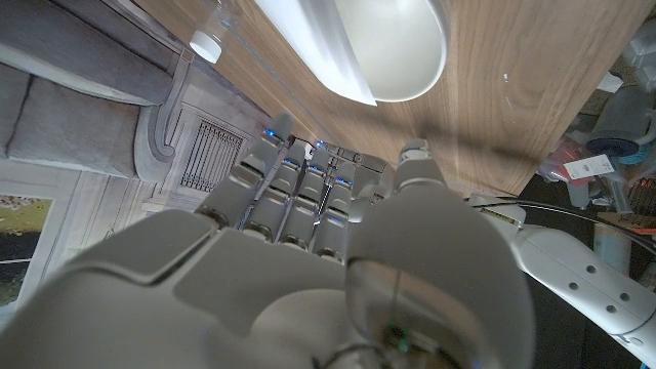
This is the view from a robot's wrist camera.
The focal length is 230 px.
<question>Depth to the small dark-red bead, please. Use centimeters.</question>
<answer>There isn't a small dark-red bead in this view.</answer>
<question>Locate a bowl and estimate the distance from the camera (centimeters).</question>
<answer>(395, 46), 20.8 cm</answer>
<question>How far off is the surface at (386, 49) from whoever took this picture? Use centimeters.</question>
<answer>21.4 cm.</answer>
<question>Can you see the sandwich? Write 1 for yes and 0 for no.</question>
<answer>0</answer>
